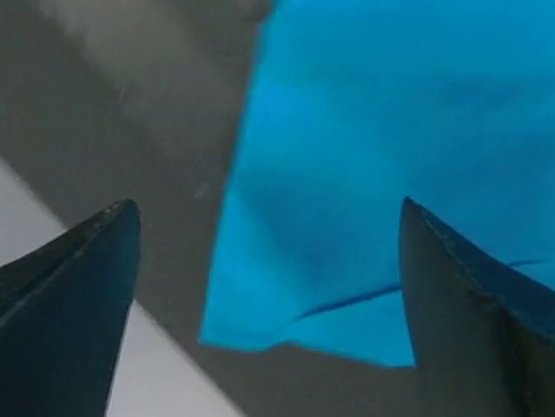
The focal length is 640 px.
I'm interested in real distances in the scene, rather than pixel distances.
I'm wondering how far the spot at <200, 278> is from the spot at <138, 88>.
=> I get 6.8cm.
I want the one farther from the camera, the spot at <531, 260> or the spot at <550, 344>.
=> The spot at <531, 260> is deeper.
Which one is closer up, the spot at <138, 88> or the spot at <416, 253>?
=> The spot at <416, 253> is closest.
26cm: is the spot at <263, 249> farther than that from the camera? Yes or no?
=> no
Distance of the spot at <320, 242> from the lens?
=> It's about 19.4cm away.
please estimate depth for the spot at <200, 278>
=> Maybe 21.3cm.
